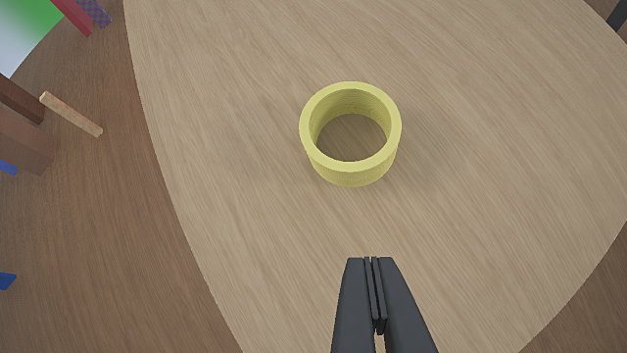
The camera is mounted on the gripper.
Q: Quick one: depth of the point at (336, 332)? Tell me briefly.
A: The point at (336, 332) is at a depth of 0.077 m.
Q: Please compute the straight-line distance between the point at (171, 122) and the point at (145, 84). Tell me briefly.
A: Going straight from the point at (171, 122) to the point at (145, 84) covers 0.109 m.
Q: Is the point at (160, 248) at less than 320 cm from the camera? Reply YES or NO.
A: YES
